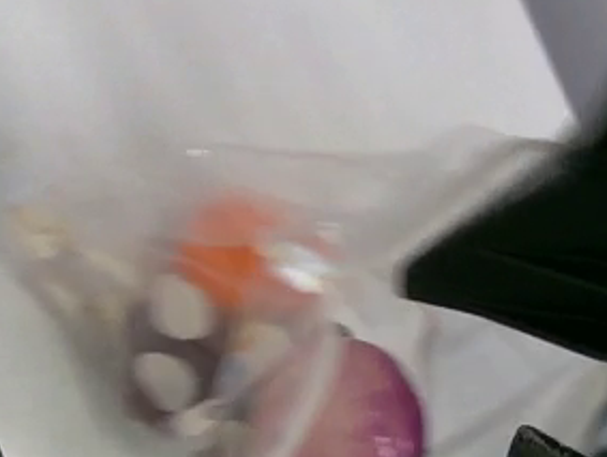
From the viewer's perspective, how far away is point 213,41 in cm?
52.0

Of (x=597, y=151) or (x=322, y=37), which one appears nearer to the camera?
(x=597, y=151)

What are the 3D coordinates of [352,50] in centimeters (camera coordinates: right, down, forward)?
(3.1, -12.0, 59.1)

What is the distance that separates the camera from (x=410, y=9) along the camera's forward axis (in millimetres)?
639

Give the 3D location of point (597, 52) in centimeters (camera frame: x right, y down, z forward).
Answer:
(24.7, -14.8, 75.1)

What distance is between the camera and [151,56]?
19.28 inches

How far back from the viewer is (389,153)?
1.917 ft

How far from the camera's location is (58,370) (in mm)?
404

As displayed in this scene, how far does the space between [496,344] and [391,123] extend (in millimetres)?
171

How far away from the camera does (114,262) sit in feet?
1.440

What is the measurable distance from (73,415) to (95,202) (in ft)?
0.370

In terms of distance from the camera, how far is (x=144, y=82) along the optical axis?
48.3 centimetres

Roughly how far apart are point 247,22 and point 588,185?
0.336 metres

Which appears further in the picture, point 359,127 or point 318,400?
point 359,127

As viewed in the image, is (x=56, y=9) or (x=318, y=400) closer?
(x=318, y=400)

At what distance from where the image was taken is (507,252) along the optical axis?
27.1 centimetres

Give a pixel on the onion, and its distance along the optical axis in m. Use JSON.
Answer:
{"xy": [348, 443], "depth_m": 0.293}

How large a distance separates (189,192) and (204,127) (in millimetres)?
42

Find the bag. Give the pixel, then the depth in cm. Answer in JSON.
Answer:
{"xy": [423, 228], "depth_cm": 28.1}
